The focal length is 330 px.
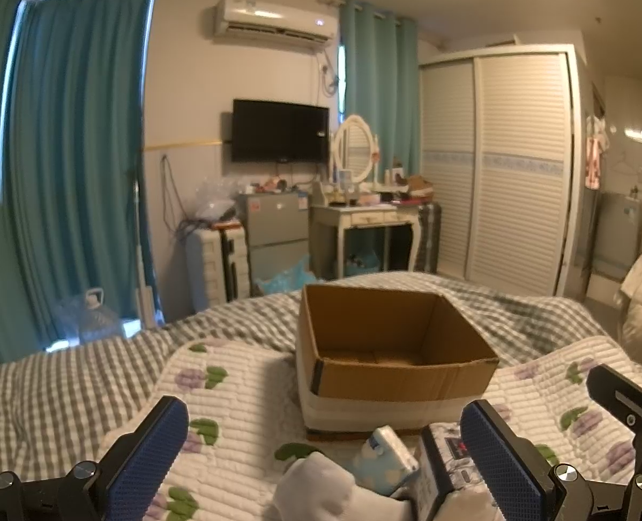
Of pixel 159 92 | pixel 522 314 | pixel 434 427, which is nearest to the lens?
pixel 434 427

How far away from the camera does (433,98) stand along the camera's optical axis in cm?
255.4

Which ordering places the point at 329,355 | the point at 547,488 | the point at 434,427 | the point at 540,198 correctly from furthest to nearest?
the point at 540,198
the point at 329,355
the point at 434,427
the point at 547,488

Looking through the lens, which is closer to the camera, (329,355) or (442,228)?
(329,355)

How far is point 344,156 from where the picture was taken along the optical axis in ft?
7.804

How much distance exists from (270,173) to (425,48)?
2090mm

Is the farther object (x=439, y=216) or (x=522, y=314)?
(x=439, y=216)

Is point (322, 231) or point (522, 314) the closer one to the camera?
point (522, 314)

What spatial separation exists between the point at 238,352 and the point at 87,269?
70.79 inches

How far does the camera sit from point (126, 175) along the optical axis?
5.719 ft

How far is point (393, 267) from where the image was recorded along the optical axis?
2701 mm

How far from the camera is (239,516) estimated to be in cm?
21.7

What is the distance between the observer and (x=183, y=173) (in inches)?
73.93

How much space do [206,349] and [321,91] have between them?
2277 mm

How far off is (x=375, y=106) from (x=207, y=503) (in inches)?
105.27

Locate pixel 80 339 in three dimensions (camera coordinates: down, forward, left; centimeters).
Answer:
(33.0, 123.4, 114.2)

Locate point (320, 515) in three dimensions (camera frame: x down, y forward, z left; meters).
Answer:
(0.191, 0.196, 0.001)

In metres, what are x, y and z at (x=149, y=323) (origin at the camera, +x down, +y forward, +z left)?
(0.349, 1.764, 1.027)

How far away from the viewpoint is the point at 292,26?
1839 millimetres

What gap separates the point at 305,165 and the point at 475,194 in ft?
4.338

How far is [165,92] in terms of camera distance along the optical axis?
5.596 ft

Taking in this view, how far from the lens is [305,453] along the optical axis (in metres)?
0.297

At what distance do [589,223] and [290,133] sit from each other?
2.496m
